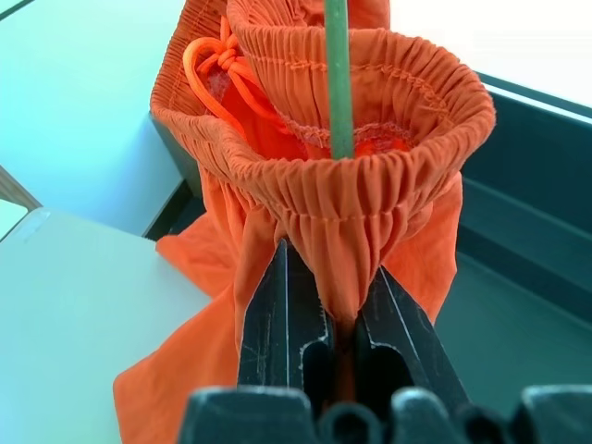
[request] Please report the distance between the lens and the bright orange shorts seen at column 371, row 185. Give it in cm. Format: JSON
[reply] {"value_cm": 5.8}
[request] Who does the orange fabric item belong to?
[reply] The photo doesn't show who owns it, so I can't tell.
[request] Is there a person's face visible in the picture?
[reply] No, there isn't.
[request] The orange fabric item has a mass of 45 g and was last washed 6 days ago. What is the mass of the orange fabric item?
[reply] 45 g
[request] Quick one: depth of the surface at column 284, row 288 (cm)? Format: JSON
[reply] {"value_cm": 6.6}
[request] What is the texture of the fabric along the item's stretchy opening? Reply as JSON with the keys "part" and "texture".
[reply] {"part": "stretchy opening", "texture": "gathered and ruched"}
